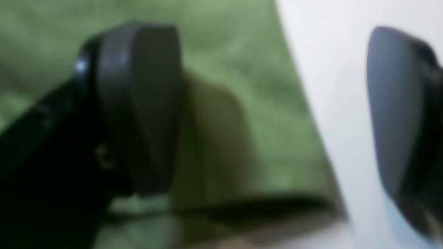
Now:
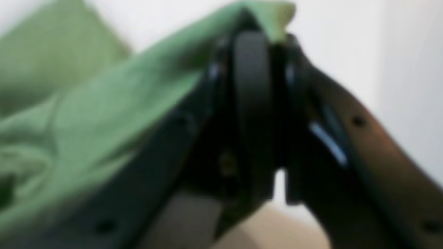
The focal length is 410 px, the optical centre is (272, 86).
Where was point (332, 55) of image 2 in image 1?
out of view
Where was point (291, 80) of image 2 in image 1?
on the gripper
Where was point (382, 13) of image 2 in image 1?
out of view
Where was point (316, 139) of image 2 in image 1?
on the gripper
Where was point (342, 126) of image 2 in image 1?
on the gripper
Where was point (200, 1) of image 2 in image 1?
out of view
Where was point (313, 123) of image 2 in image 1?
on the gripper
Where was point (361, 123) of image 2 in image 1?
on the gripper
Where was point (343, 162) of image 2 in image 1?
on the gripper
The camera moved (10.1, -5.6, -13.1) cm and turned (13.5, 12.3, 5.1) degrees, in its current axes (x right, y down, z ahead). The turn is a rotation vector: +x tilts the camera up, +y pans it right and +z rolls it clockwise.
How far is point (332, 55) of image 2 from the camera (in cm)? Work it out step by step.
Same point in image 1: out of view, so can't triangulate
Estimated depth ≈ 30.6 cm
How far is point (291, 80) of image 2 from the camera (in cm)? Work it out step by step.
Same point in image 1: it moves with the camera, so can't triangulate
Estimated depth ≈ 9.7 cm
